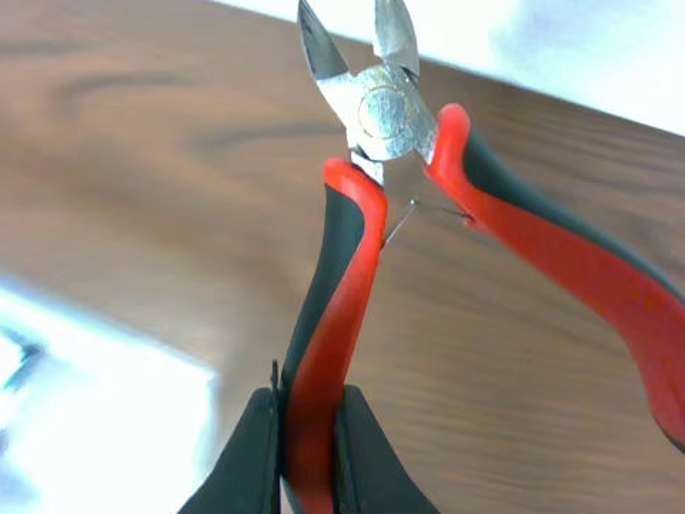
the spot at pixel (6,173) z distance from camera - 11.6 in
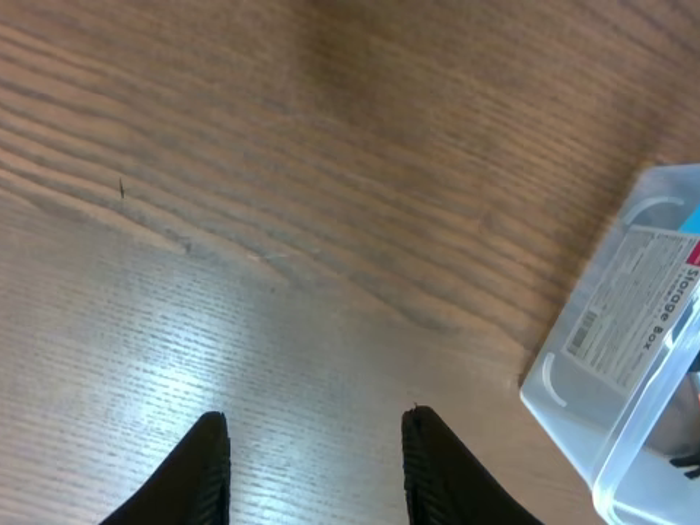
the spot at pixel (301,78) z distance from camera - 9.8 in
